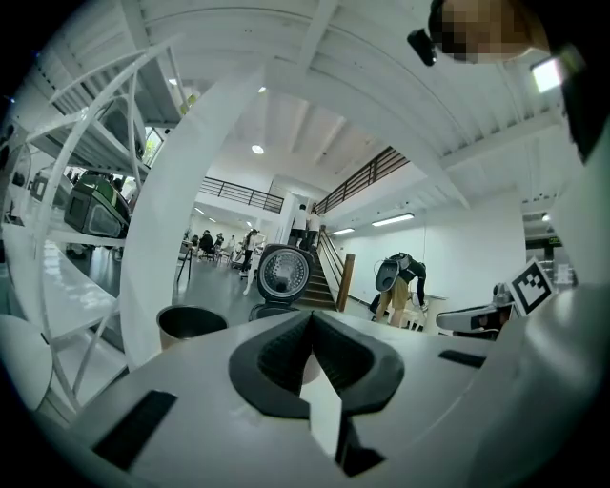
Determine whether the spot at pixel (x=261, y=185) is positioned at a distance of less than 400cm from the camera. no
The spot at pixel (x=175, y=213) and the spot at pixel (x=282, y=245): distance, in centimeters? ~62.4cm
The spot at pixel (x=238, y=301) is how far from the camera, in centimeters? Its depth is about 220.3cm.
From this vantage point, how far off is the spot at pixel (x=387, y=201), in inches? Depth: 108.3in.
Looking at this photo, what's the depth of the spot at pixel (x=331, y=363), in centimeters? 7.9cm from the camera.
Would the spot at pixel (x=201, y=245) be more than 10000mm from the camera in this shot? no
